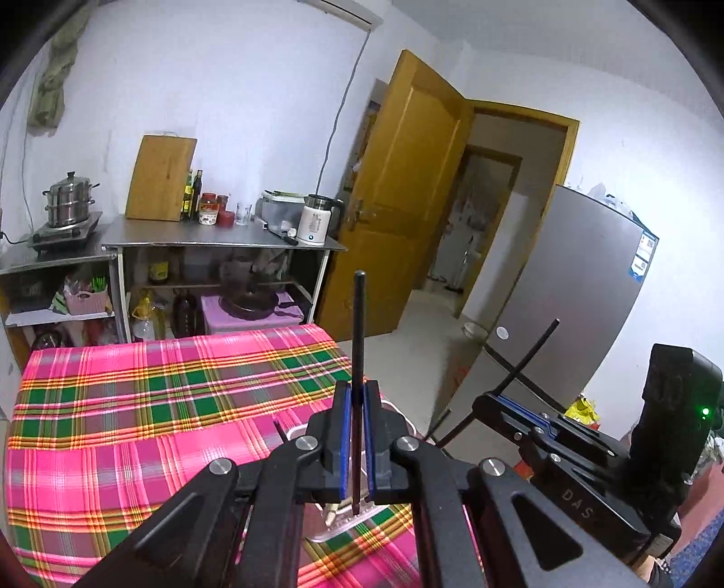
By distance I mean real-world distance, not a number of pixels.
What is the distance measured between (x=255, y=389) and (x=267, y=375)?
0.049 meters

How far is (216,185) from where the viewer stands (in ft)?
4.122

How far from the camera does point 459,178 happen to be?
3099 mm

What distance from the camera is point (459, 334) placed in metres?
2.792

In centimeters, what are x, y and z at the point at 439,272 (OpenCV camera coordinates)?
(112.4, -62.1, 374.7)

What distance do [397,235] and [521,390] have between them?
4.031 feet

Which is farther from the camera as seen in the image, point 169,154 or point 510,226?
point 510,226

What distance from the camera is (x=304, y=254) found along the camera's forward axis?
1.677 meters

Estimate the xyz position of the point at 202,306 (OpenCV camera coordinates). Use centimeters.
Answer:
(-83.5, -5.4, 131.4)

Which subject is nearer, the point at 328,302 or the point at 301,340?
the point at 301,340

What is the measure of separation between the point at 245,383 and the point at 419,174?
5.350 ft

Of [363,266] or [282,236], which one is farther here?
[363,266]

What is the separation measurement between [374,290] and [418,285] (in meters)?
1.744

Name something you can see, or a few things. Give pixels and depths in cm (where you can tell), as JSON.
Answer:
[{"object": "grey fridge", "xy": [575, 299], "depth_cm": 81.2}, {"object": "wooden door", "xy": [407, 204], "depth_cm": 168.2}, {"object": "black chopstick", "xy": [360, 326], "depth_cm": 10.6}, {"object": "pink utensil holder", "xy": [345, 525]}, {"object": "plaid tablecloth", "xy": [136, 407], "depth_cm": 32.9}]

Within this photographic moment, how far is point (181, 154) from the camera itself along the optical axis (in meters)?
1.002

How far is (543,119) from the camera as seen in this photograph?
1.124 m

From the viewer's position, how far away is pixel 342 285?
5.593 feet

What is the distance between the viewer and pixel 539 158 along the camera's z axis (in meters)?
2.066
